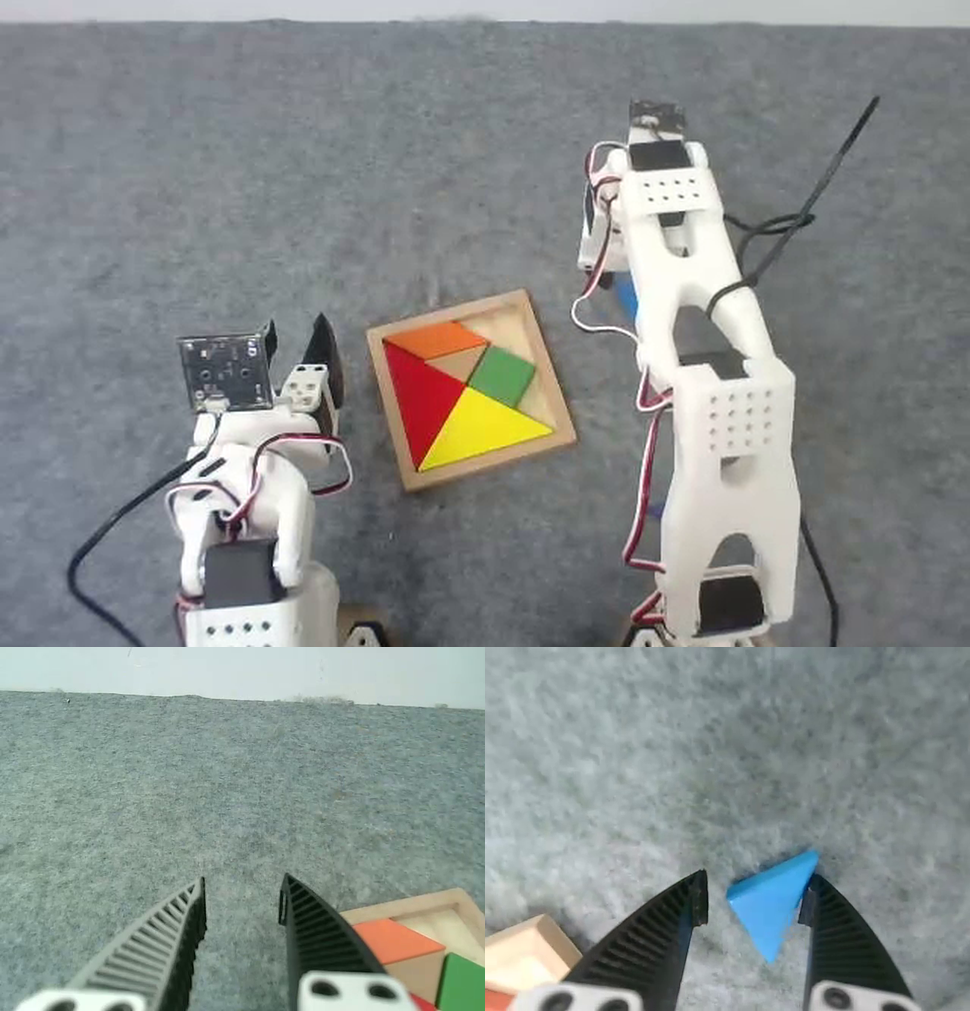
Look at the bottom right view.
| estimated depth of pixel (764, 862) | 12.2cm |
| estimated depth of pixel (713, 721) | 10.4cm |
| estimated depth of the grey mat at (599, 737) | 10.8cm |
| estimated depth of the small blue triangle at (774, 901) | 11.9cm |
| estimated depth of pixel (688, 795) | 11.4cm |
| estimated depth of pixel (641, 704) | 10.3cm |
